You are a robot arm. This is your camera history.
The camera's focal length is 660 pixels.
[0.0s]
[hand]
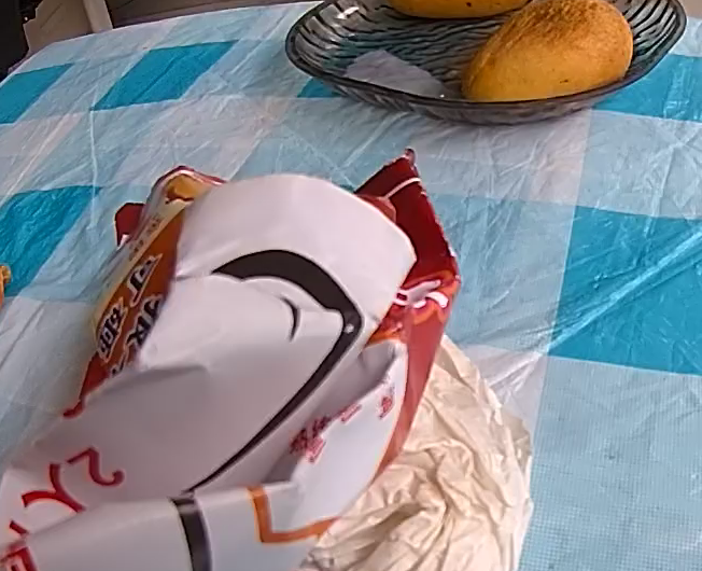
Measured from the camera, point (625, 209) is 172 mm away.
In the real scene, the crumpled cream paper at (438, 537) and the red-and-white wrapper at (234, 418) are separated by 45 mm, point to point.
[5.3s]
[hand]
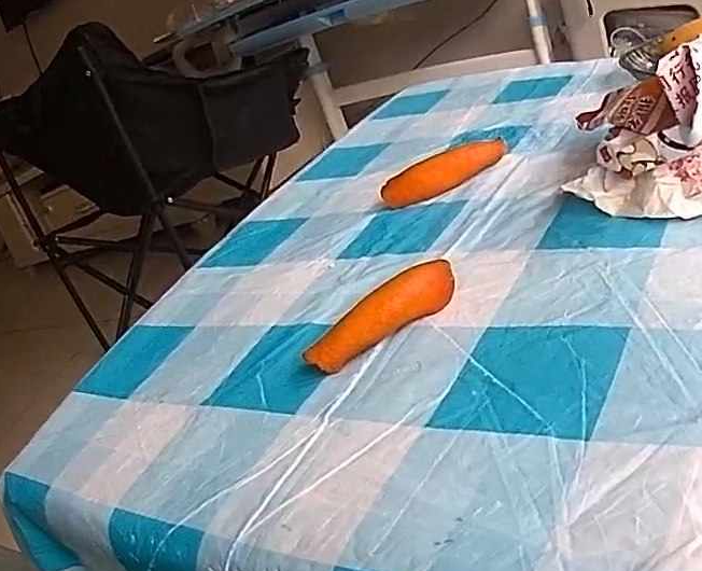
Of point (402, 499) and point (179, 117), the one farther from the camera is point (179, 117).
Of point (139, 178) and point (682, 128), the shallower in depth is point (682, 128).
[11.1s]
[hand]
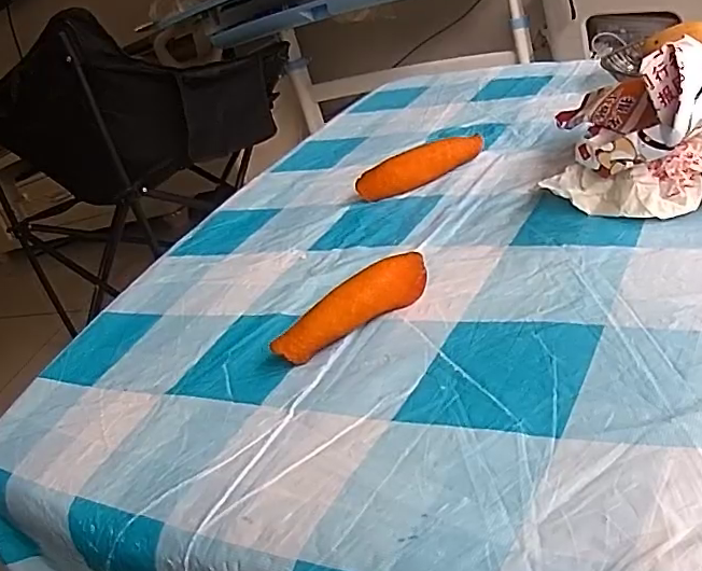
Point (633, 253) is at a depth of 242 mm.
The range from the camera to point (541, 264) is 255 mm.
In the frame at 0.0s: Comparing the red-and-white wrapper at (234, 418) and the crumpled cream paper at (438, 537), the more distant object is the crumpled cream paper.
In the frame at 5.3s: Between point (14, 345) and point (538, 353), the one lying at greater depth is point (14, 345).
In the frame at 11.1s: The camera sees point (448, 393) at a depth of 202 mm.
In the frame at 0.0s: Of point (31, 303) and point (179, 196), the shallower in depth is point (179, 196).
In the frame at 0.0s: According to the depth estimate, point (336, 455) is 63 mm from the camera.
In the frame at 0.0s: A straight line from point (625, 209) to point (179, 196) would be 116 mm long.
